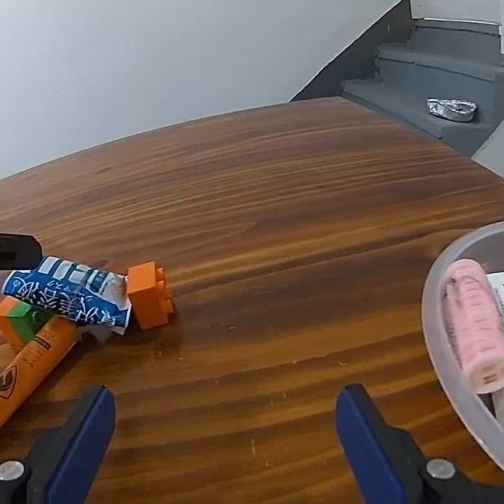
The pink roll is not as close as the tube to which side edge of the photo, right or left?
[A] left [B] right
A
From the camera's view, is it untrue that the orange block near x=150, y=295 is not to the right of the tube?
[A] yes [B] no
A
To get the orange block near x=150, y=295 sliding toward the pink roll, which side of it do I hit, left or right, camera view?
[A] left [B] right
A
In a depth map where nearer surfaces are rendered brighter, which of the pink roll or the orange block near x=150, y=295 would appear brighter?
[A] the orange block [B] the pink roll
B
